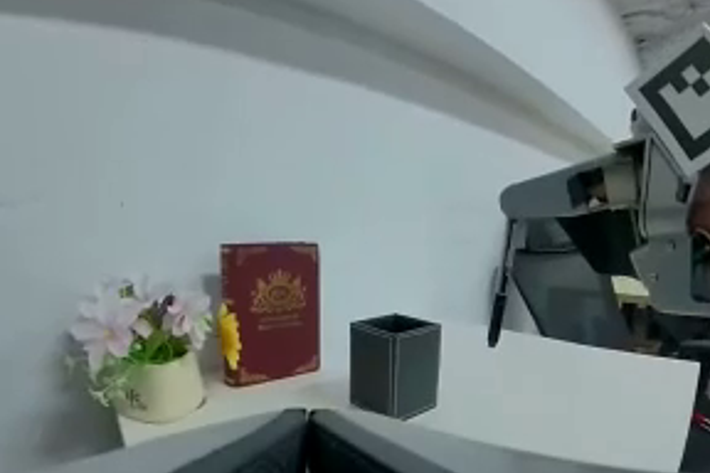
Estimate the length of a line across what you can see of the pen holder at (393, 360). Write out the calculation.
Physical size ~ 11.6 cm
Edges: (351, 367), (440, 367)
Size in pixels = 440 - 351 = 89 px
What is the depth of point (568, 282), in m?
1.14
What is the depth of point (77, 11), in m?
0.47
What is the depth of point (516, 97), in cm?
123.9
